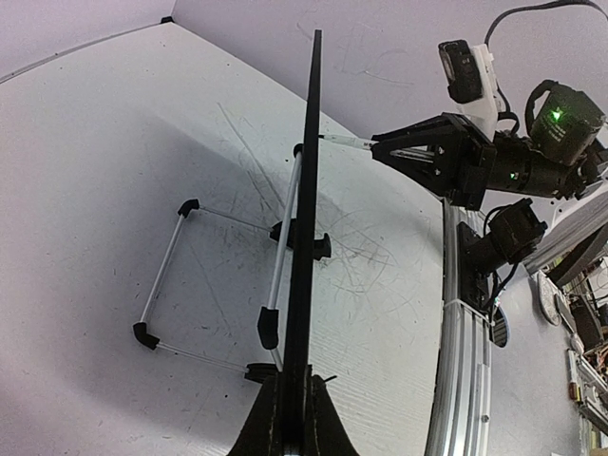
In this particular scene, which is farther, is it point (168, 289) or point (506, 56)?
point (506, 56)

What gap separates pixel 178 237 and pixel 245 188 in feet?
0.374

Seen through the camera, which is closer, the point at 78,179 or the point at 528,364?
the point at 78,179

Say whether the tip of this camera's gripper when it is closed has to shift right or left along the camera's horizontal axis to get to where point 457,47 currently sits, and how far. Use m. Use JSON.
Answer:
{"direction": "right", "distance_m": 0.132}

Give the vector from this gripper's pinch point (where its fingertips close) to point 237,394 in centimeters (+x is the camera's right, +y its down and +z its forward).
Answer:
(-4.9, 9.4, 15.1)

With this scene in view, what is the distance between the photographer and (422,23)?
46.7 cm

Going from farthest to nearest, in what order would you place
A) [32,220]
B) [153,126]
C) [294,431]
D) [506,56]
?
[506,56] → [153,126] → [32,220] → [294,431]

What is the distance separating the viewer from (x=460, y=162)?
0.260 meters

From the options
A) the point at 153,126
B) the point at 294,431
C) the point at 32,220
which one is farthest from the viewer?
the point at 153,126

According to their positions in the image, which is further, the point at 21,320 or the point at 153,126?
the point at 153,126

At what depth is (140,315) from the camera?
244mm

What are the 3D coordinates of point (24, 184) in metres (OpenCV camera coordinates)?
(-0.275, -0.038, 0.246)

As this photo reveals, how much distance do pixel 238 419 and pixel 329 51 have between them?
59.7 centimetres

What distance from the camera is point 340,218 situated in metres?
0.440

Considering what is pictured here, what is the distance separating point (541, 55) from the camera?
413 mm

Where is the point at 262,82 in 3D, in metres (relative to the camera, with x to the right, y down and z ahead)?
(-0.063, -0.263, 0.569)

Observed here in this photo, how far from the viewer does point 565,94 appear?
19.8cm

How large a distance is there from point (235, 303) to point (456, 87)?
27.8cm

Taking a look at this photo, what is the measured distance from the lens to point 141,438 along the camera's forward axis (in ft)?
0.613

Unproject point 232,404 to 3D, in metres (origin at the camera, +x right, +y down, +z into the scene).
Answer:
(-0.053, 0.152, 0.237)

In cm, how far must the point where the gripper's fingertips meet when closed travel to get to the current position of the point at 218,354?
18.8

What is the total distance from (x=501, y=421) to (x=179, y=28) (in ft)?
3.012

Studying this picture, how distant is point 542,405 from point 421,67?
0.674 metres

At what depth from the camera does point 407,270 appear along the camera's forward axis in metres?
0.444

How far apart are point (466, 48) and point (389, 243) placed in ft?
0.986

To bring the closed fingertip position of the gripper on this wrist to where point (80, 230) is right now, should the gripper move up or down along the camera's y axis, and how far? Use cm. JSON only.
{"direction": "up", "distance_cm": 4.4}

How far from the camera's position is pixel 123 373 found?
0.690 feet
